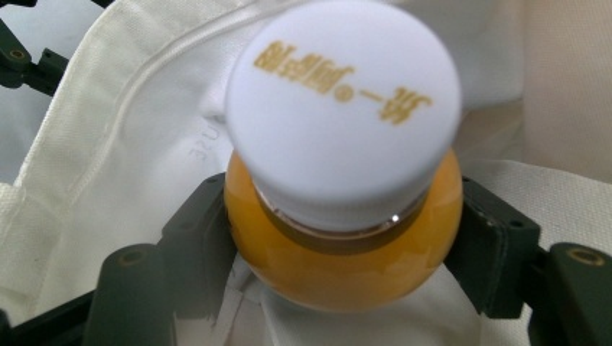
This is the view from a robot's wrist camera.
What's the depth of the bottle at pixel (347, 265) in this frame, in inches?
2.0 in.
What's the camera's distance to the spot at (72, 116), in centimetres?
10.6 cm.
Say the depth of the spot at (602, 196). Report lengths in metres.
0.094 m.
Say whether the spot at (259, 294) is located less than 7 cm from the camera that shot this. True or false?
False.
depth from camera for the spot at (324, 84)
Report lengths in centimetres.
3.0 cm.
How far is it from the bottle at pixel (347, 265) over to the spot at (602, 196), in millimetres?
94 mm.
